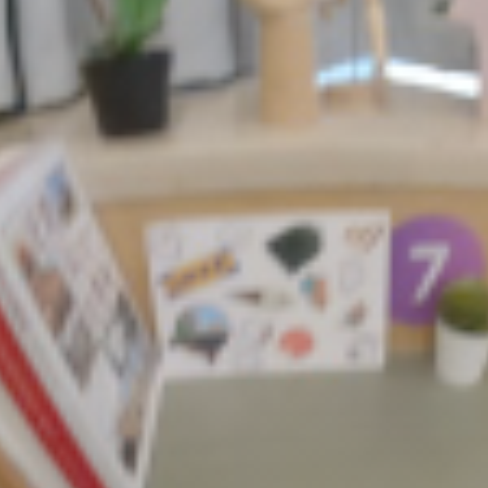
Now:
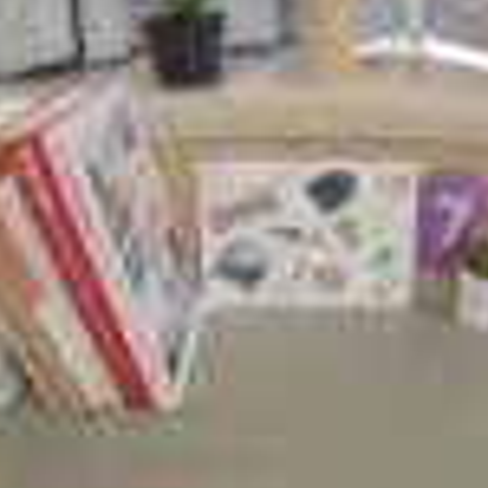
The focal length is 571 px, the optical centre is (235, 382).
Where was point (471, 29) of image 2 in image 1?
[437, 49]
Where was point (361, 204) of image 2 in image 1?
[328, 260]
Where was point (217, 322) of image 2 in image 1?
[178, 396]
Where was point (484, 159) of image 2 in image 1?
[461, 202]
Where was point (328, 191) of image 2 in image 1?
[291, 249]
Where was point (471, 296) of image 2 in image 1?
[452, 352]
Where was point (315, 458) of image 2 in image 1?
out of view
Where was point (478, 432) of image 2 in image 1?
out of view
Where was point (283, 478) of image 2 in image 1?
out of view
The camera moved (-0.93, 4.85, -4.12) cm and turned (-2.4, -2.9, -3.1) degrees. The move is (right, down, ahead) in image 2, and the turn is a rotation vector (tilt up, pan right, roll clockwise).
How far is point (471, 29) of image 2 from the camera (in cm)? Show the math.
In image 1: (437, 49)
Lens distortion: too large to triangulate
Depth ≈ 73.4 cm
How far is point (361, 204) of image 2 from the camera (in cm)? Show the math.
In image 1: (328, 260)
Lens distortion: too large to triangulate
Depth ≈ 51.8 cm
